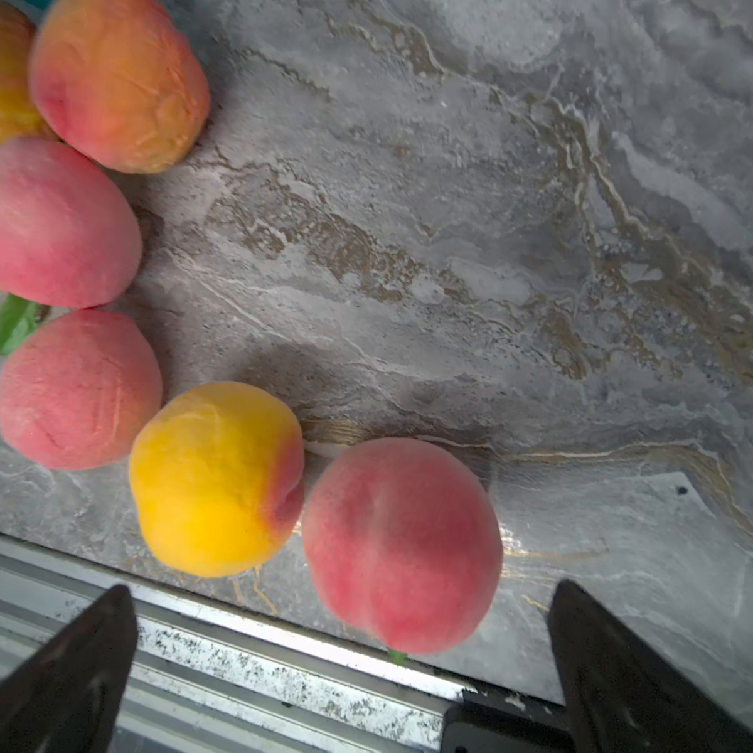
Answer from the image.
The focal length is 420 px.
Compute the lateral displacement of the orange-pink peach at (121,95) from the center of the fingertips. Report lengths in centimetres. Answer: left by 9.9 centimetres
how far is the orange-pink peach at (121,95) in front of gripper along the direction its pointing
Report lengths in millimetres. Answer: 149 millimetres
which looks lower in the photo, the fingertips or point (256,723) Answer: point (256,723)
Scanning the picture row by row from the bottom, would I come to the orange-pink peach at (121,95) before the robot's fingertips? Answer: no
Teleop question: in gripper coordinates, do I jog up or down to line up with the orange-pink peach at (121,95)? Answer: up
